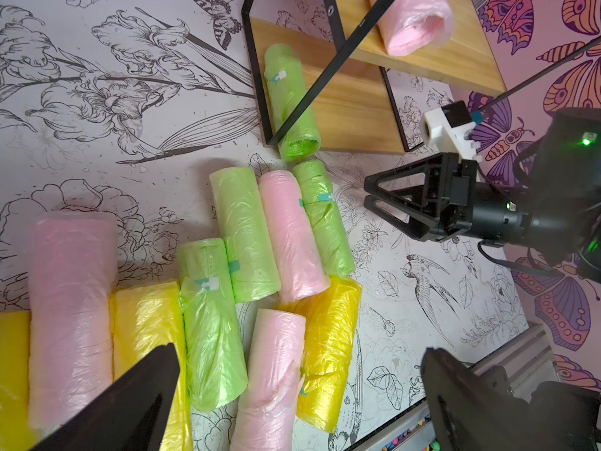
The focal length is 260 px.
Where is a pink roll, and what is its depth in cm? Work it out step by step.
Location: (304, 280)
Edge pixels: (268, 172), (306, 296)
Size in pixels = sqrt((306 - 268)^2 + (296 - 172)^2) = 130 px
Physical size ≈ 13.9 cm
Distance from the camera = focal length * physical size / size in pixels = 260 * 13.9 / 130 = 27.8 cm
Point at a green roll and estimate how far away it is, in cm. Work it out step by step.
Location: (310, 172)
Edge pixels: (306, 161), (344, 277)
Size in pixels = sqrt((344 - 306)^2 + (277 - 161)^2) = 122 px
Physical size ≈ 14.3 cm
Distance from the camera = focal length * physical size / size in pixels = 260 * 14.3 / 122 = 30.5 cm
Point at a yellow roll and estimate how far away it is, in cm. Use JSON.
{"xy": [328, 309], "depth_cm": 29.3}
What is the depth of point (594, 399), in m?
0.31
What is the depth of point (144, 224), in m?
0.27
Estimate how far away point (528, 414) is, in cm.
33.4
